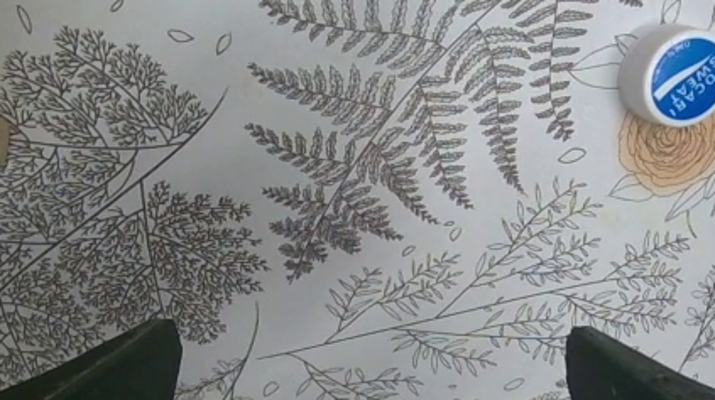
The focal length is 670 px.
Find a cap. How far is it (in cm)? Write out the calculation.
Pixel: (676, 70)
Opposite edges: (662, 124), (686, 27)
Span in pixels = √((686 - 662)² + (124 - 27)²) = 100 px
Real span ≈ 2.8 cm
Distance from the camera = focal length · real span / span in pixels = 670 · 2.8 / 100 = 18.8 cm
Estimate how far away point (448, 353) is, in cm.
24.4
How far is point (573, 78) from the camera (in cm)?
20.9
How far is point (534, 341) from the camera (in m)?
0.247
